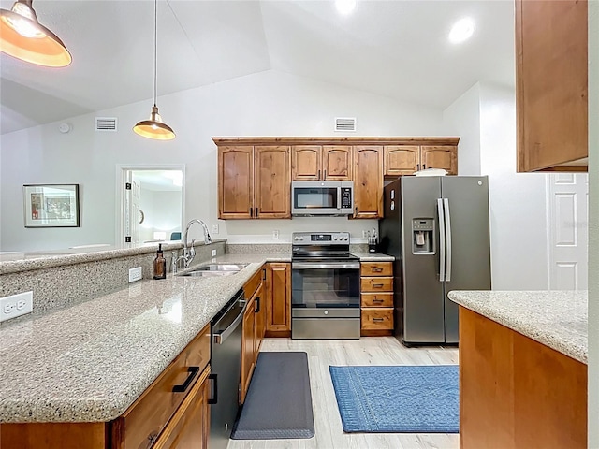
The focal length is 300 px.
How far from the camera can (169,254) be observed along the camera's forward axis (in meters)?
2.18

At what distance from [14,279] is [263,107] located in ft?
11.6

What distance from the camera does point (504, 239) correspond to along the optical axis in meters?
3.23

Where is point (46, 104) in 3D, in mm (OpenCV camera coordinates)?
(-3070, -1459, 3625)

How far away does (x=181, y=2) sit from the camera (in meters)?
2.63

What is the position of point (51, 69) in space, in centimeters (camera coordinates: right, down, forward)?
(-255, -159, 306)

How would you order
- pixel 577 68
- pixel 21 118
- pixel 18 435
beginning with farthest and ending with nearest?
pixel 21 118, pixel 577 68, pixel 18 435

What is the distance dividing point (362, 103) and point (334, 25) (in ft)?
4.23

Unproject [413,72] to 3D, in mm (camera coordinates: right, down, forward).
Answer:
(1282, -1714, 3369)

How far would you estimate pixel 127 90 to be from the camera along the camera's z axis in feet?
12.1

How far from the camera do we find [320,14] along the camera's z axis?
9.09 feet

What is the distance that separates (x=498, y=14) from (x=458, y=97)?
1238 mm

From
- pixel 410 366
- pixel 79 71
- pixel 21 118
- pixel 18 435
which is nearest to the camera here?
pixel 18 435

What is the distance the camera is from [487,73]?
10.2 feet

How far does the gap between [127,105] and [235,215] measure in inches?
85.6

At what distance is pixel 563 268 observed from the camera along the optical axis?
10.6 feet

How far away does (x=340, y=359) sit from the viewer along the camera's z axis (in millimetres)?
2768

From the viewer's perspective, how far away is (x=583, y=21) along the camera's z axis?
682 mm

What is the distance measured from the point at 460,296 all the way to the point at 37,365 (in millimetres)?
1471

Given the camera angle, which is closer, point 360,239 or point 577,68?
point 577,68

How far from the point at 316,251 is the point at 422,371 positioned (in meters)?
1.75

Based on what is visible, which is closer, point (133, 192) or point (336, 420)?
point (336, 420)

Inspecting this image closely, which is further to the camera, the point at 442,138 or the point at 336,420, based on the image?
the point at 442,138
